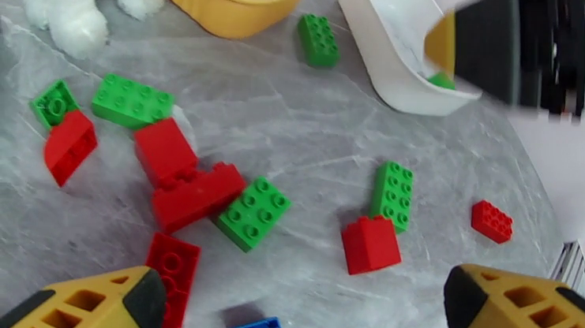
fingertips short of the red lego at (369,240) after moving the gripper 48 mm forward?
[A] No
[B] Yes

B

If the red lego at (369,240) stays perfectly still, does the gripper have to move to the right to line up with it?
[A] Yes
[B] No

A

